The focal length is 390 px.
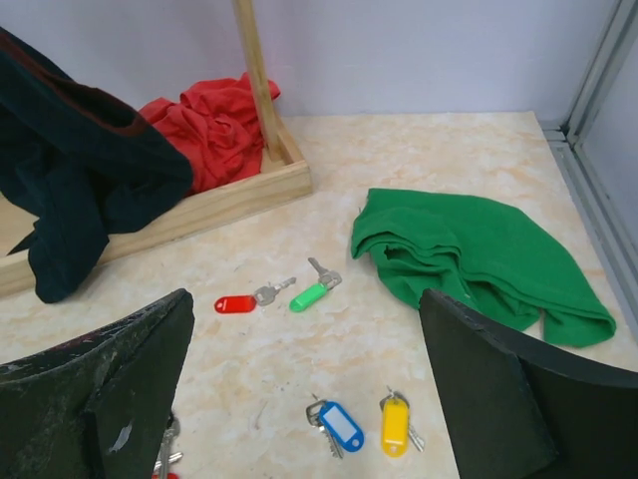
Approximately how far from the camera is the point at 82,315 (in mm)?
457

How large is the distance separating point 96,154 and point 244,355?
0.274 m

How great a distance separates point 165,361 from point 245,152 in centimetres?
48.8

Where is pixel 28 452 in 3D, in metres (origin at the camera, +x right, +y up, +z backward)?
(-0.046, -0.033, -0.061)

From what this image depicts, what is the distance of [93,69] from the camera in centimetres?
66.5

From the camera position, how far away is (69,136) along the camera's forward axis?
16.13 inches

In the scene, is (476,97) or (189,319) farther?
(476,97)

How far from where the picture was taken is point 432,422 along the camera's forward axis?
346 mm

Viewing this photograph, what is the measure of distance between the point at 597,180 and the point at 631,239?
123 millimetres

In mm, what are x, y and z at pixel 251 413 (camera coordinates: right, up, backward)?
(-63, -161, -366)

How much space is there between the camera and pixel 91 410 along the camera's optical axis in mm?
77

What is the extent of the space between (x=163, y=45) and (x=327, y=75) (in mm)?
268

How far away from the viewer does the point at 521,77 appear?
23.82 inches

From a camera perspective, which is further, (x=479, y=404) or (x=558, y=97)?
(x=558, y=97)

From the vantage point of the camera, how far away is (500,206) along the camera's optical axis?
1.547 feet

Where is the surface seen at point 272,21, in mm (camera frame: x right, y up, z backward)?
(-70, 336, -589)

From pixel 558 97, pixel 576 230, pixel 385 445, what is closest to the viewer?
pixel 385 445

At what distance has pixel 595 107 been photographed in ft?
1.912

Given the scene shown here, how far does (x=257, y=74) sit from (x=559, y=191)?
1.407 feet

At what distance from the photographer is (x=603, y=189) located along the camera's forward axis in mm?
535

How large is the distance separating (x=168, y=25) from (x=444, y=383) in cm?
67.0

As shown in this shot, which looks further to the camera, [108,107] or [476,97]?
[476,97]

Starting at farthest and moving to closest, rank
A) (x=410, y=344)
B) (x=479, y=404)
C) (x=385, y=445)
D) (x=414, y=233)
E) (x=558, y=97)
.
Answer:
(x=558, y=97)
(x=414, y=233)
(x=410, y=344)
(x=385, y=445)
(x=479, y=404)
